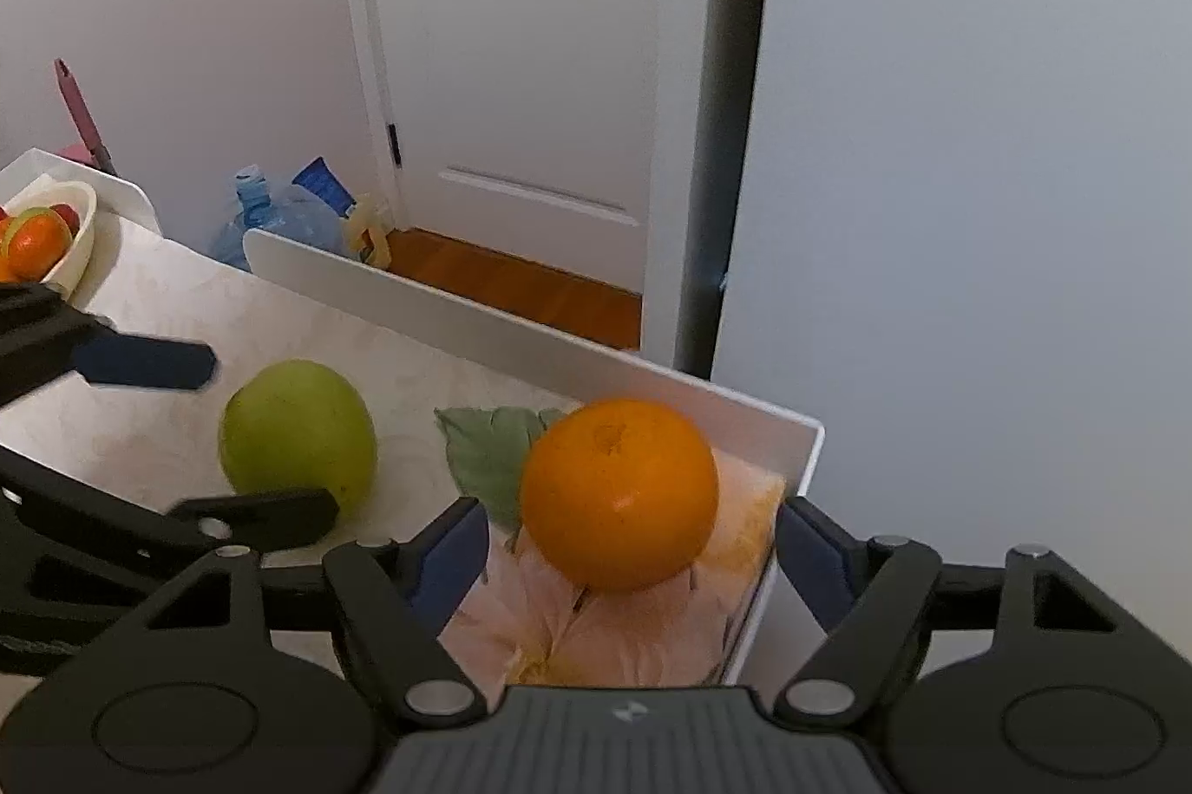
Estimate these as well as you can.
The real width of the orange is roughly 58 millimeters.
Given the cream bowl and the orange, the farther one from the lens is the cream bowl.
